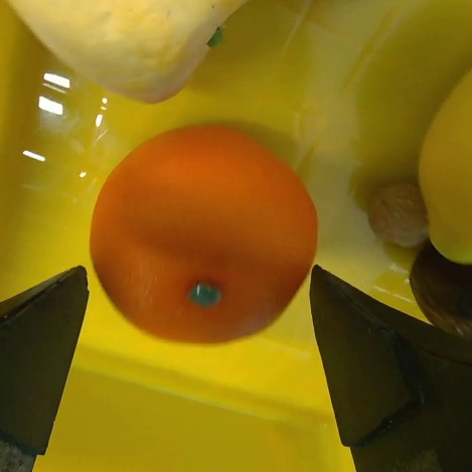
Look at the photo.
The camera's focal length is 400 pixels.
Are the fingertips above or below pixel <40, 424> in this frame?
above
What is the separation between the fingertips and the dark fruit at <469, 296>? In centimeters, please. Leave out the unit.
10.2
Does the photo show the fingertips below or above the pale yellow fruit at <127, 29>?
below
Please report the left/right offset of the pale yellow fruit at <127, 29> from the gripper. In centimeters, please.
left 1.1
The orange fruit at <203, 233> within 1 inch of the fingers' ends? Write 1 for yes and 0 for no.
0
